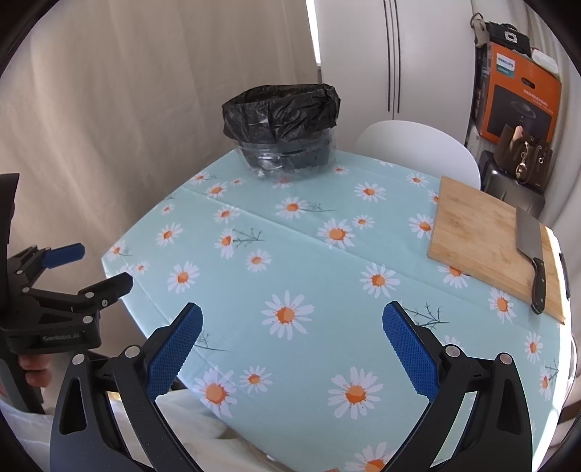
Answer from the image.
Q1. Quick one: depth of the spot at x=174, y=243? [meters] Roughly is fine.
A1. 0.39m

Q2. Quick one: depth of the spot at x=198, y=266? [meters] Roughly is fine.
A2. 0.35m

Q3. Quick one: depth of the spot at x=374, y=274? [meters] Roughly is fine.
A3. 0.30m

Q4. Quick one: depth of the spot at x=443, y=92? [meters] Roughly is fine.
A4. 0.85m

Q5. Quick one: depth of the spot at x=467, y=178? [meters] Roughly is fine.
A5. 0.42m

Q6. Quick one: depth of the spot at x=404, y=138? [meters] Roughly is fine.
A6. 0.54m

